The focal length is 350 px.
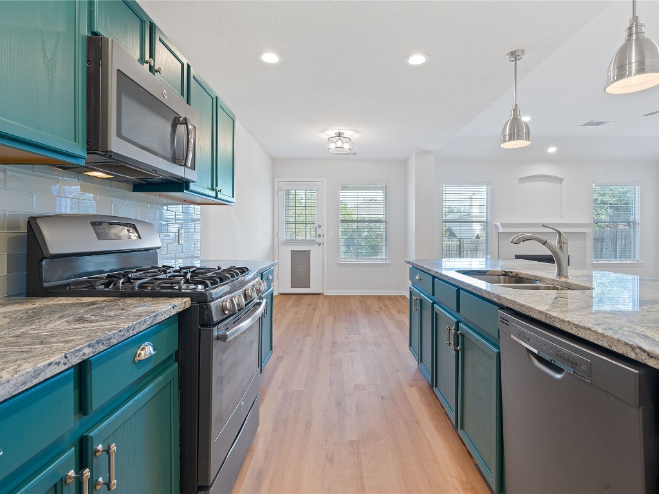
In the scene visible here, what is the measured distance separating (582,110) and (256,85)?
13.0 feet

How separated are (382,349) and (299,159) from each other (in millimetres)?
4040

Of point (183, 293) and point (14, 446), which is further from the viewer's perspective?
point (183, 293)

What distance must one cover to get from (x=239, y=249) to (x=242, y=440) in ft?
9.31

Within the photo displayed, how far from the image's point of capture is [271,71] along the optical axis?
109 inches

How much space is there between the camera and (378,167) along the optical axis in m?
6.29

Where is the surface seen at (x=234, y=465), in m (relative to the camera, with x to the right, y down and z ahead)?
(-0.40, 0.93, 1.50)

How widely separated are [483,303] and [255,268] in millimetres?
1416

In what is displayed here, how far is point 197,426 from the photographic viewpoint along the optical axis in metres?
1.20

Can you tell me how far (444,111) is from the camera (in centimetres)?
362

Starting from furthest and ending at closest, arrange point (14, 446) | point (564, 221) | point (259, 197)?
point (564, 221) → point (259, 197) → point (14, 446)

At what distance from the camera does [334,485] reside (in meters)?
1.52

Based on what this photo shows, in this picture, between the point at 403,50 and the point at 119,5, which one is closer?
the point at 119,5

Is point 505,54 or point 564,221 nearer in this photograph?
point 505,54

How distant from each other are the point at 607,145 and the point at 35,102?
24.5 feet

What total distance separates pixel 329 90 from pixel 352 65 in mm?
519

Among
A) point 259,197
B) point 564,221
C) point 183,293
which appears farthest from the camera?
point 564,221

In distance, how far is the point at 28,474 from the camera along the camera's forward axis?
0.63 metres

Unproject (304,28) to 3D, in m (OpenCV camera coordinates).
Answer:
(-0.15, -1.36, 2.17)

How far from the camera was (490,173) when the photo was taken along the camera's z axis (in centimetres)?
620

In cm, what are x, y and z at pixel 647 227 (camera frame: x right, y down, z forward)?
(592, -36, 624)

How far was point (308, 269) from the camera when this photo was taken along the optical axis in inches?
250

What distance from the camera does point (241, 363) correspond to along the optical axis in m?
1.54
